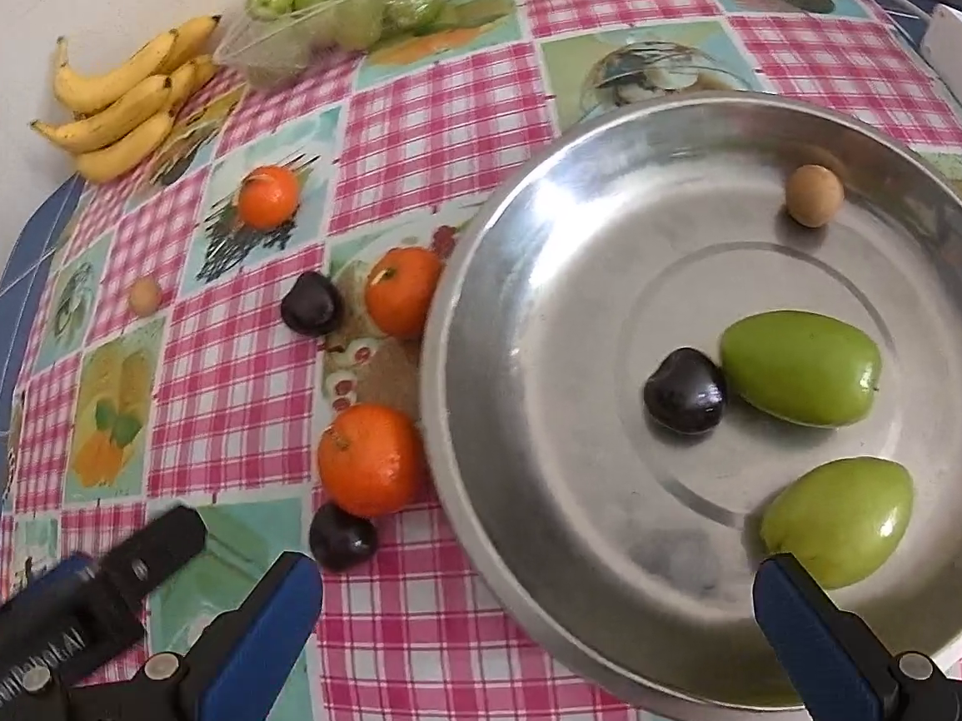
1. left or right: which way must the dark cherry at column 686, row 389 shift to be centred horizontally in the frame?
left
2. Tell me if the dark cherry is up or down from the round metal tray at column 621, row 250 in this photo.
down
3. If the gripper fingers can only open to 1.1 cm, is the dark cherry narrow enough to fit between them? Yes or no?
no
